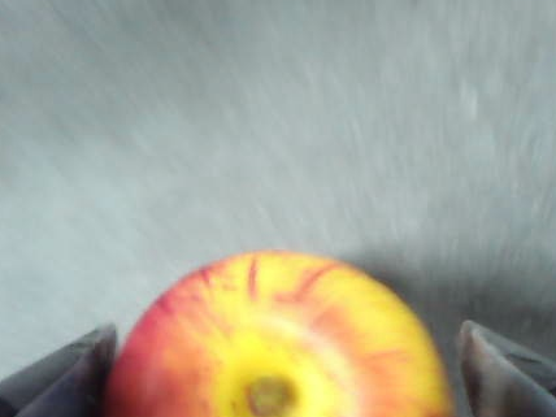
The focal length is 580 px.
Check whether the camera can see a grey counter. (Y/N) Y
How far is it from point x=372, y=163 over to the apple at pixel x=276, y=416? around 107 mm
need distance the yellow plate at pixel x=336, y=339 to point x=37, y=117 I can't find the yellow plate in this picture.
